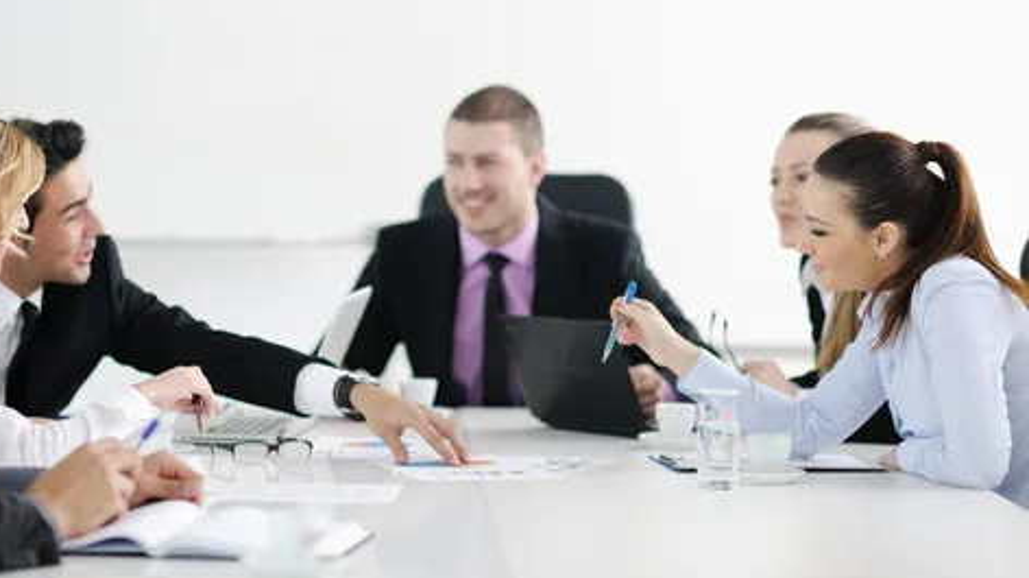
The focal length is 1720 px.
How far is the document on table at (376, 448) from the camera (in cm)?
294.1
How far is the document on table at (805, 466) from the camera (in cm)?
277.5
